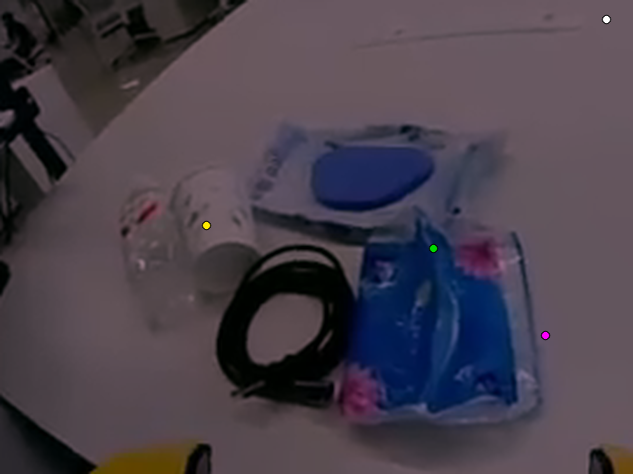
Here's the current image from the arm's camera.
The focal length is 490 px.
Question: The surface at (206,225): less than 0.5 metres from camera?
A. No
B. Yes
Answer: B.

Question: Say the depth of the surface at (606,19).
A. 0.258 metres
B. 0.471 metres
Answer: B.

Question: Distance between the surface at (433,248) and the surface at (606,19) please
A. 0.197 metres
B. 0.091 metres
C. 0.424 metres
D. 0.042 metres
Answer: C.

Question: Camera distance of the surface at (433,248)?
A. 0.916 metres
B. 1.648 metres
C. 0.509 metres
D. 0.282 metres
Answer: D.

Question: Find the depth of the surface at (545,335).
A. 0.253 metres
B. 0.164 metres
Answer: A.

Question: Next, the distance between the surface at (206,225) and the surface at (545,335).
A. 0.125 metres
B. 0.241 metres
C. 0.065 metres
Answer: B.

